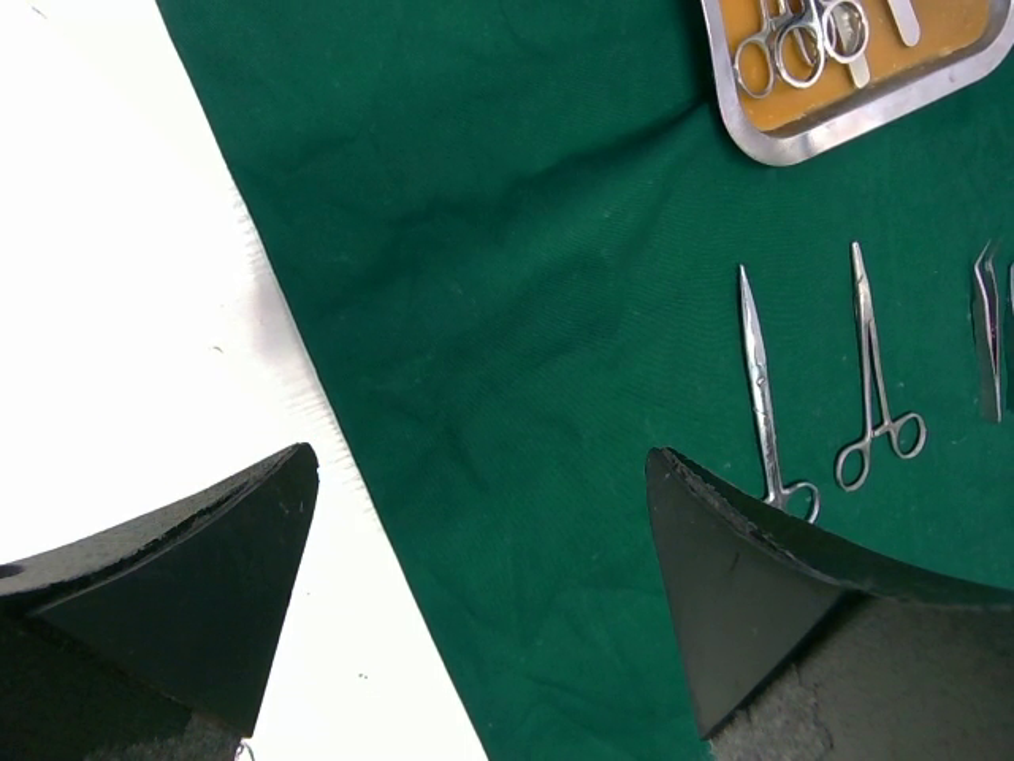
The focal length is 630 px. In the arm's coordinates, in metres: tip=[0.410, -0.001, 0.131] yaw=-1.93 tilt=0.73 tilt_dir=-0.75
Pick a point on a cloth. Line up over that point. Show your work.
Cloth: at (509, 210)
Where the gripper would land: (407, 373)
Offset right in the image ≈ 0.042 m
Offset up in the image ≈ 0.064 m
Image right, in the arm's axes = (cos(yaw), sin(yaw)) = (cos(-1.93), sin(-1.93)) = (-0.352, -0.936)
Image up, in the arm's axes = (-sin(yaw), cos(yaw)) = (0.936, -0.352)
Move = offset right * image right + offset up * image up = 0.042 * (-0.352, -0.936) + 0.064 * (0.936, -0.352) = (0.045, -0.062) m
New position = tip + move = (0.410, -0.001) + (0.045, -0.062) = (0.455, -0.063) m
Distance to move = sqrt(0.045^2 + (-0.062)^2) = 0.077 m
Lined up before moving (within 0.02 m)? 0.077 >= 0.02, so no
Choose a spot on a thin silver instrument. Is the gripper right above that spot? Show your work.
Thin silver instrument: at (984, 276)
Where the gripper would land: (407, 373)
Offset right in the image ≈ 0.336 m
Offset up in the image ≈ 0.036 m
Image right, in the arm's axes = (cos(yaw), sin(yaw)) = (cos(-1.93), sin(-1.93)) = (-0.352, -0.936)
Image up, in the arm's axes = (-sin(yaw), cos(yaw)) = (0.936, -0.352)
Move = offset right * image right + offset up * image up = 0.336 * (-0.352, -0.936) + 0.036 * (0.936, -0.352) = (-0.085, -0.327) m
New position = tip + move = (0.410, -0.001) + (-0.085, -0.327) = (0.325, -0.328) m
Distance to move = sqrt((-0.085)^2 + (-0.327)^2) = 0.338 m
Lined up (within 0.02 m)? 0.338 >= 0.02, so no
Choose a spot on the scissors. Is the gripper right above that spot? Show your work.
Scissors: at (889, 427)
Where the gripper would land: (407, 373)
Offset right in the image ≈ 0.280 m
Offset up in the image ≈ -0.050 m
Image right, in the arm's axes = (cos(yaw), sin(yaw)) = (cos(-1.93), sin(-1.93)) = (-0.352, -0.936)
Image up, in the arm's axes = (-sin(yaw), cos(yaw)) = (0.936, -0.352)
Move = offset right * image right + offset up * image up = 0.280 * (-0.352, -0.936) + (-0.050) * (0.936, -0.352) = (-0.145, -0.244) m
New position = tip + move = (0.410, -0.001) + (-0.145, -0.244) = (0.265, -0.245) m
Distance to move = sqrt((-0.145)^2 + (-0.244)^2) = 0.284 m
Lined up (within 0.02 m)? 0.284 >= 0.02, so no
